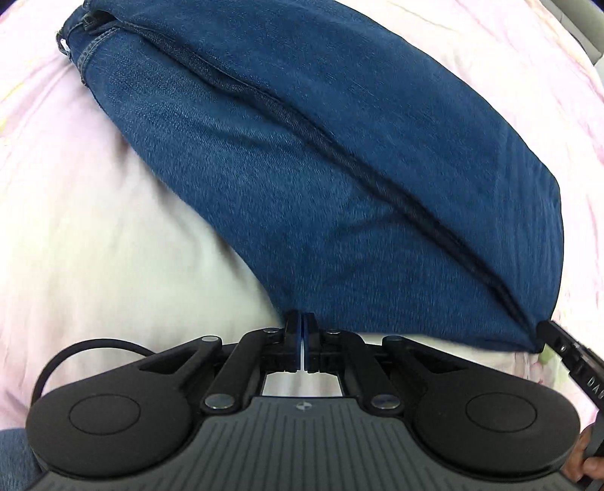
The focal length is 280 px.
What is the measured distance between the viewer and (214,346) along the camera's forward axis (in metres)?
0.087

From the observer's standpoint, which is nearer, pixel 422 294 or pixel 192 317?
pixel 192 317

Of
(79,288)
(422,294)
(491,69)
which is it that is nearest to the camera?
(79,288)

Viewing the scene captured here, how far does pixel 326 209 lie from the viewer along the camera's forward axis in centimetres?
14.4

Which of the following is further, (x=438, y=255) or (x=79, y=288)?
(x=438, y=255)

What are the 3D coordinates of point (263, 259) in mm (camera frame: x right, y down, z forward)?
(-21, 3, 135)

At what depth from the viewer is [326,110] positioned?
0.503 ft

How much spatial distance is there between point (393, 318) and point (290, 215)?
3.12 inches

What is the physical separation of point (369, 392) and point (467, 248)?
0.144 meters

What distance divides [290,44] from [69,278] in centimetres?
20.2

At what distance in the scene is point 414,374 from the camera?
70mm

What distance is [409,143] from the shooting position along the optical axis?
0.167 m

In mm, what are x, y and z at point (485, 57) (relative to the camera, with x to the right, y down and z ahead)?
(284, -312, 300)

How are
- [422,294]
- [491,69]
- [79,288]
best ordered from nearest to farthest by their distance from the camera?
[79,288] → [422,294] → [491,69]

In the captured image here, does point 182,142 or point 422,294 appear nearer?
point 182,142

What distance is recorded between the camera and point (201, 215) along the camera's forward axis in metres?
0.131

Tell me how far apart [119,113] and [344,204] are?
14.4cm

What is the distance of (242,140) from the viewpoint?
0.450 feet

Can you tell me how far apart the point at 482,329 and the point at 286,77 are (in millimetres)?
208

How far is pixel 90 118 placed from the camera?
125mm

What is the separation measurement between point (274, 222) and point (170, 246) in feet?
0.177

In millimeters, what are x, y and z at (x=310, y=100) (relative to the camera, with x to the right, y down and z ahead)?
(1, -91, 151)

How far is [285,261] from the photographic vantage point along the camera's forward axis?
138 mm
